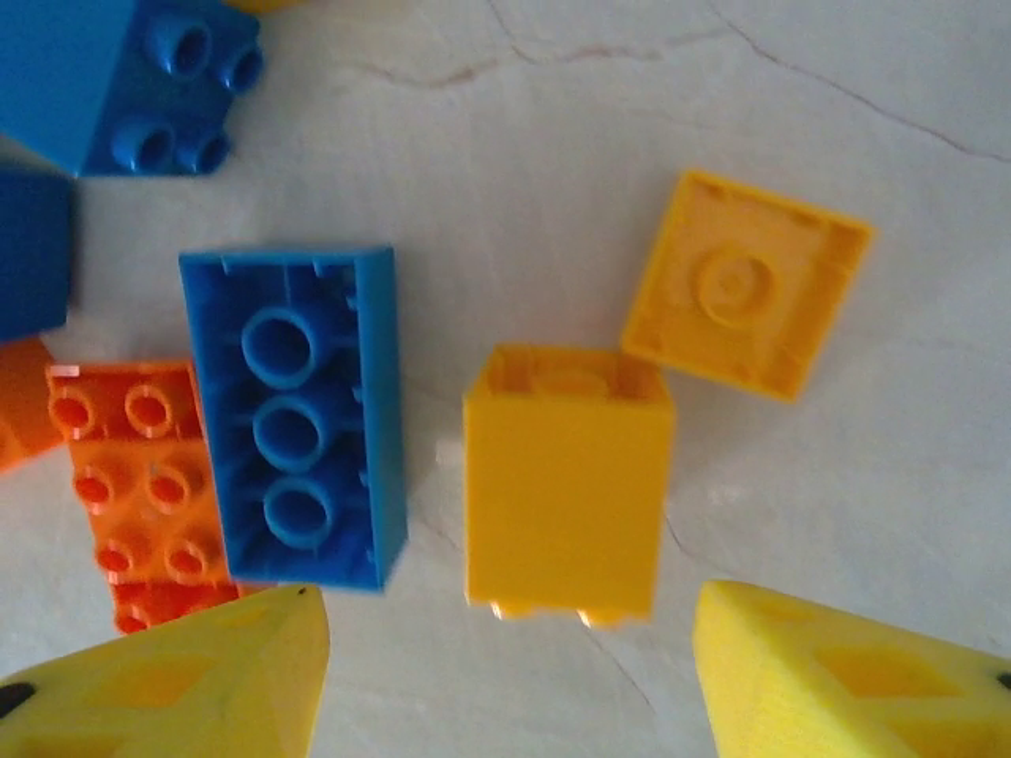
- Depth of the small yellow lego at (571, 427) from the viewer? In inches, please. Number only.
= 3.7
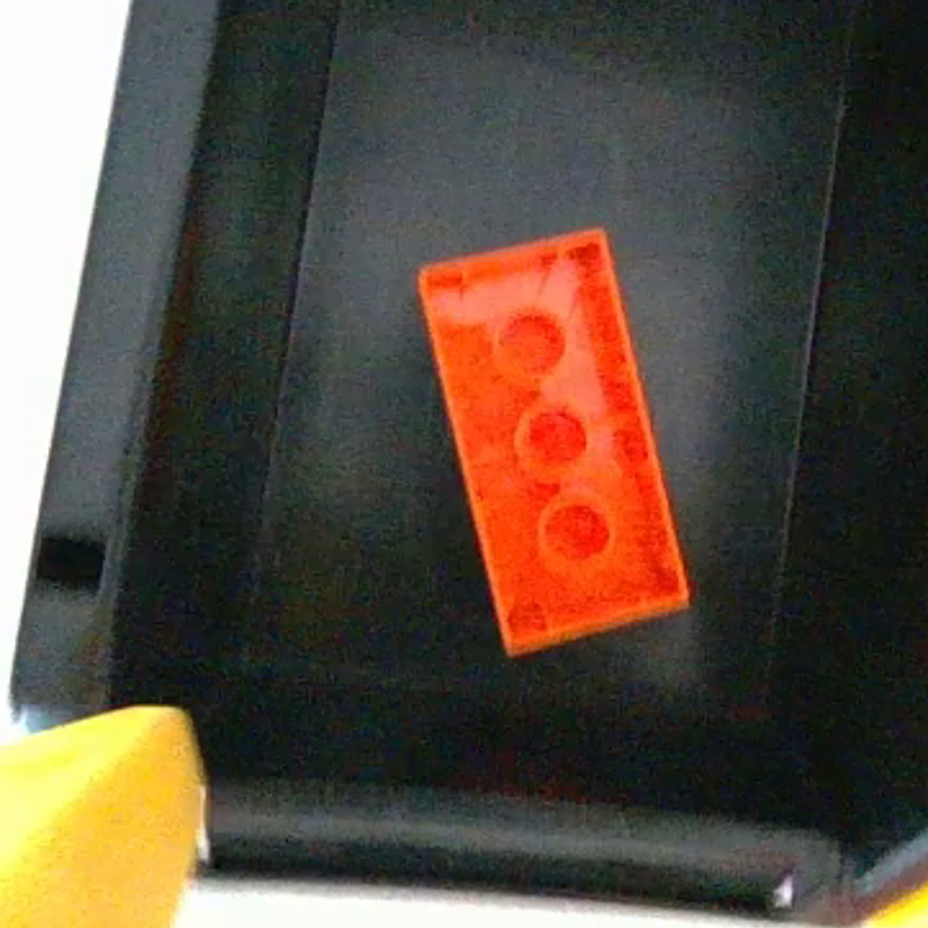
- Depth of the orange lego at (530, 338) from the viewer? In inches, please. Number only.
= 6.5
